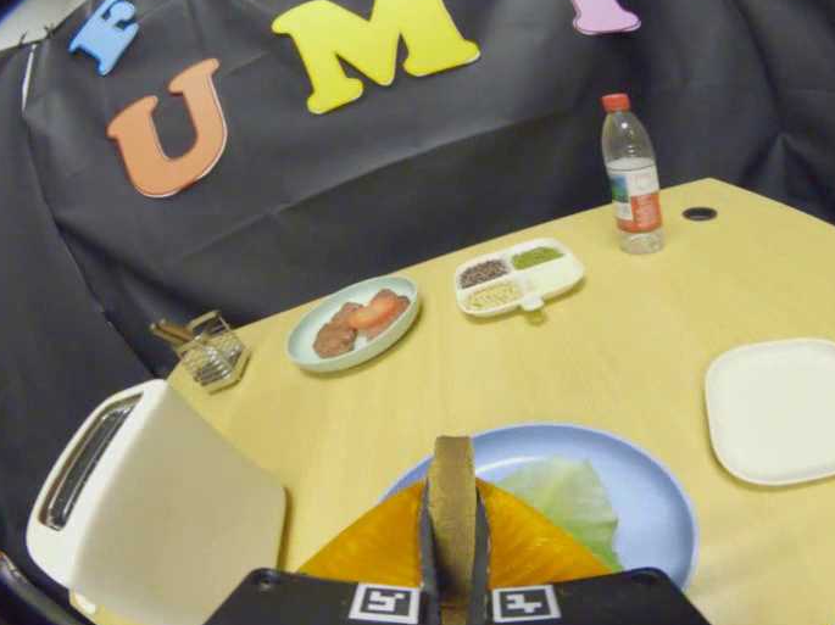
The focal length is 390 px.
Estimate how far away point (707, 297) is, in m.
0.35
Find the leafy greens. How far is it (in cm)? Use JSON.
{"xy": [572, 497], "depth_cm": 19.9}
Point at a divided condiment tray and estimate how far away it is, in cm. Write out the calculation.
Location: (518, 277)
Edges: (456, 300), (578, 261)
Size in the image = sqrt((578 - 456)**2 + (300 - 261)**2) = 128 px
True size ~ 16.4 cm
Depth = focal length * true size / size in the image = 390 * 16.4 / 128 = 50.0 cm
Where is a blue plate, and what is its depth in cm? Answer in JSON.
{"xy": [651, 497], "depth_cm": 17.9}
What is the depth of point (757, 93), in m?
0.60
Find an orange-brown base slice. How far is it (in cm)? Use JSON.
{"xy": [529, 553], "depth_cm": 8.6}
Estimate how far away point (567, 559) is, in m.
0.08
